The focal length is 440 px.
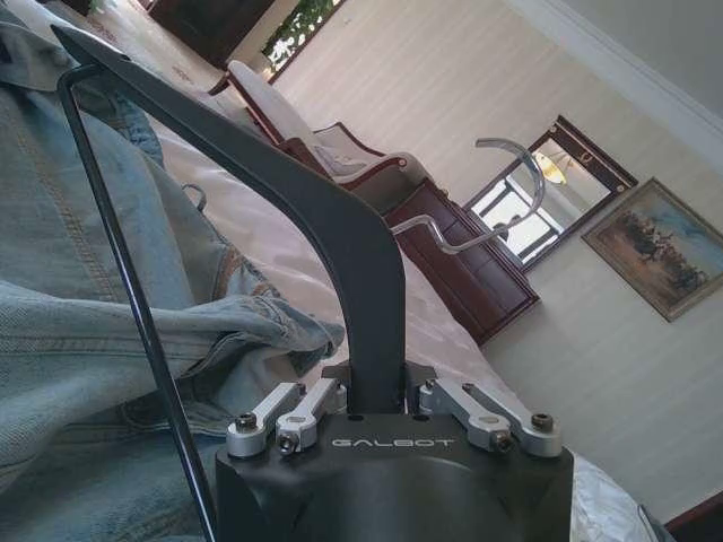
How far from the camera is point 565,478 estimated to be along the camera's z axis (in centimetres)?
11.0

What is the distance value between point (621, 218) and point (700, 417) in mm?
1376

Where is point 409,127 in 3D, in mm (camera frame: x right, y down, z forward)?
(452, -1254, 3784)

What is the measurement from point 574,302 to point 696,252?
2.638 feet

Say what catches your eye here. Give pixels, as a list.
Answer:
- jacket (79,294)
- hanger (294,198)

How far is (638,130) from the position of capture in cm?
308.0

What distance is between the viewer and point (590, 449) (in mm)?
3018

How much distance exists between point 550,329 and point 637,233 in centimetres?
88.1

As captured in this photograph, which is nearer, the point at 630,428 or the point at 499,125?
the point at 630,428

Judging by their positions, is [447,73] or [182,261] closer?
[182,261]

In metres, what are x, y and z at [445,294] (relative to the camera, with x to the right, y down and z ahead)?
(0.613, 0.145, 3.051)

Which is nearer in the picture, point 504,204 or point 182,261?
point 182,261

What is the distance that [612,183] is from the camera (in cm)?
308.3

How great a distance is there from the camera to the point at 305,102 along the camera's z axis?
4.23 meters

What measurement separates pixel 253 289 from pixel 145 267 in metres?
0.11

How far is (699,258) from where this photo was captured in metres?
2.87

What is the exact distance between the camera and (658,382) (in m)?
2.90

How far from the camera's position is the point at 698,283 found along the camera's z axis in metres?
2.86
